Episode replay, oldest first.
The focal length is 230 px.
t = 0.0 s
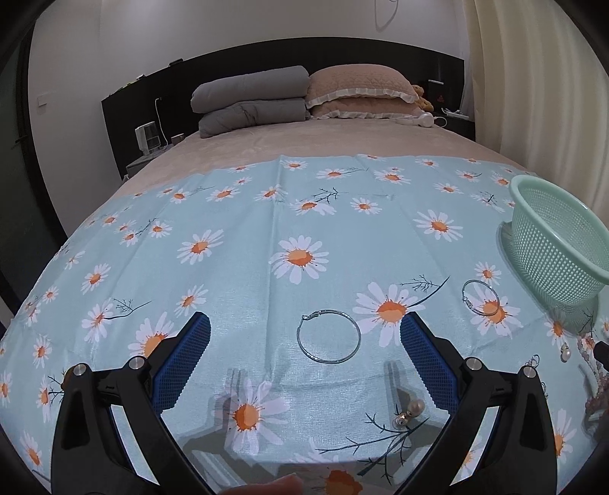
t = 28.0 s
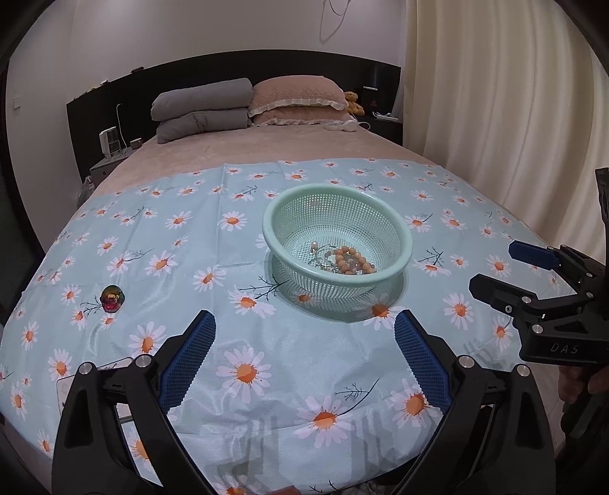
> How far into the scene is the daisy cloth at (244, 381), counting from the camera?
21.3 cm.
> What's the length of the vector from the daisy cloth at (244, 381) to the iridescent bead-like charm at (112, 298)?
24.1 cm.
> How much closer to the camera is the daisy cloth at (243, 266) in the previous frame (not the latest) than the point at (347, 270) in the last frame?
11.4 cm.
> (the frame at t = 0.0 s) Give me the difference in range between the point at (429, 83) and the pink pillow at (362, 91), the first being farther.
21.0 cm.
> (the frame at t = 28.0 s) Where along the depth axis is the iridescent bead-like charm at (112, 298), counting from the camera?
26.3 cm.
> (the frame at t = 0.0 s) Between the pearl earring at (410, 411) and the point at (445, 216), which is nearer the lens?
The pearl earring at (410, 411).
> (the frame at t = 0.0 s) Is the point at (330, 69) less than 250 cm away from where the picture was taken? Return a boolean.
True
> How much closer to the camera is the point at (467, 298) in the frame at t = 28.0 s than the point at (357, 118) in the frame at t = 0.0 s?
80.7 cm.
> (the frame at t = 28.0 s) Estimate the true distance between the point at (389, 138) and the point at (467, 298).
172.2 cm.
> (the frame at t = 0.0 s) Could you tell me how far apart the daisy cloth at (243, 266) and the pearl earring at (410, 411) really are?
18.9 cm.
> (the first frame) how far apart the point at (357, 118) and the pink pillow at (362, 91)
17.0 cm.
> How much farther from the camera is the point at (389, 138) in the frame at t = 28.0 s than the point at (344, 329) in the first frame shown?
149.7 cm.
